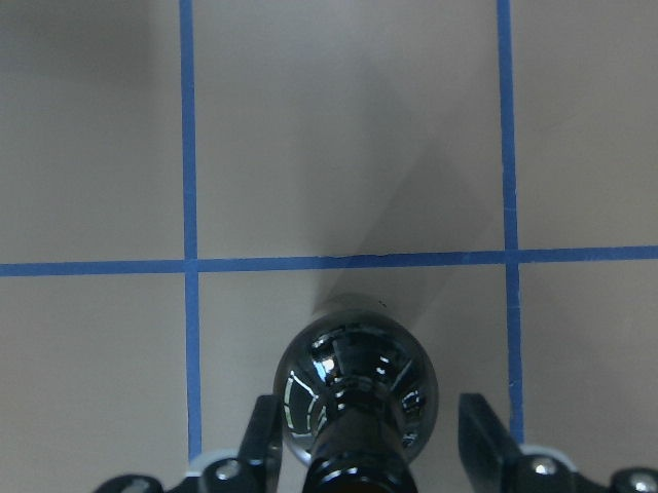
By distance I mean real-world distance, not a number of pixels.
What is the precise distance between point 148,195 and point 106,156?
0.045 meters

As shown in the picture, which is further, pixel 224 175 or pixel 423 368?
pixel 224 175

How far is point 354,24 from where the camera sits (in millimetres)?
363

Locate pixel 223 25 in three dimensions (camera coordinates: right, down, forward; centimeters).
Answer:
(-8.5, -17.0, 36.6)

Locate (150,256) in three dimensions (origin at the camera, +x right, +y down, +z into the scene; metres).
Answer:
(-0.140, 0.008, 0.365)

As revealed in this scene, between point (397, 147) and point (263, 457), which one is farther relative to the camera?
point (397, 147)

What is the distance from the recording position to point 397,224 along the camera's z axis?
359 mm

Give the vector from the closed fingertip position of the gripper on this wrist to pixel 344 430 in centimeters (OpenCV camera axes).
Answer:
(-0.9, -0.7, -2.8)

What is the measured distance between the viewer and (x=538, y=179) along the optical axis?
356 mm

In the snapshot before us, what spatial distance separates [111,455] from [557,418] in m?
0.339

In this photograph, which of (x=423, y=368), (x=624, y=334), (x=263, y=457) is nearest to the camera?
(x=263, y=457)

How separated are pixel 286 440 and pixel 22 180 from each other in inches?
12.29

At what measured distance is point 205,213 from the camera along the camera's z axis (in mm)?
364

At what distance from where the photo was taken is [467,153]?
14.10 inches

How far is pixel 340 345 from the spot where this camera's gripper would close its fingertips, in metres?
0.038

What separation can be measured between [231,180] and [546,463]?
302 mm

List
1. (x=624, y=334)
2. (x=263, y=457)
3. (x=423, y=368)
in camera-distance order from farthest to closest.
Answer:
(x=624, y=334) > (x=423, y=368) > (x=263, y=457)

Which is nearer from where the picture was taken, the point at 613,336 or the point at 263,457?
the point at 263,457

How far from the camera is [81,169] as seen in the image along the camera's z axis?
1.208 feet

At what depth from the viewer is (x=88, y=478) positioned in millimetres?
364

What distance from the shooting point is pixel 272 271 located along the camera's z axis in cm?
36.2

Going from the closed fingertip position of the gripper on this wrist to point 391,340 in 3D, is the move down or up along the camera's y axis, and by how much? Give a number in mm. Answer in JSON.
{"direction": "up", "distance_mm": 19}

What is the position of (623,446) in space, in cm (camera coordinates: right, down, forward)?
(21.5, 14.9, 35.1)

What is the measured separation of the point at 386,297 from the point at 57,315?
0.254m

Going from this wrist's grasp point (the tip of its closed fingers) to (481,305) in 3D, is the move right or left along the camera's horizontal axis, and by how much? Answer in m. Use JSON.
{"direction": "right", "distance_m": 0.099}

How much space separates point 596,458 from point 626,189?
0.202 metres

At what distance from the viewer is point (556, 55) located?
357 millimetres
